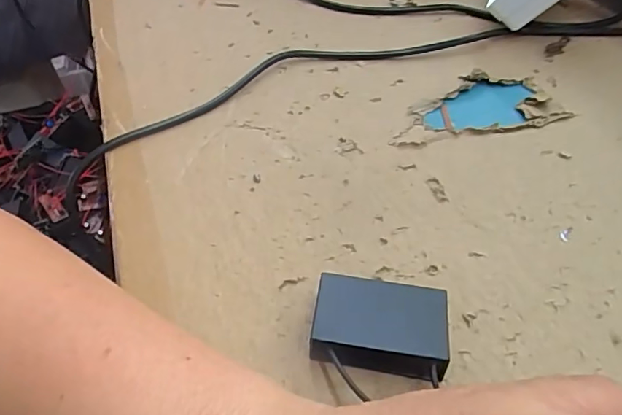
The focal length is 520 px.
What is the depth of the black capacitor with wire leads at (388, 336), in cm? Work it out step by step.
Edges: (310, 336), (448, 336)
Physical size ≈ 5.3 cm
Size in pixels = 448 - 310 = 138 px
Depth = focal length · physical size / size in pixels = 520 · 5.3 / 138 = 20.0 cm
